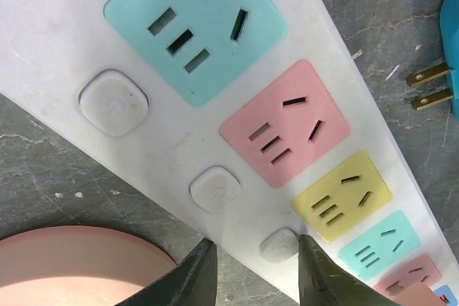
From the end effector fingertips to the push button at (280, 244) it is 1.1 cm.
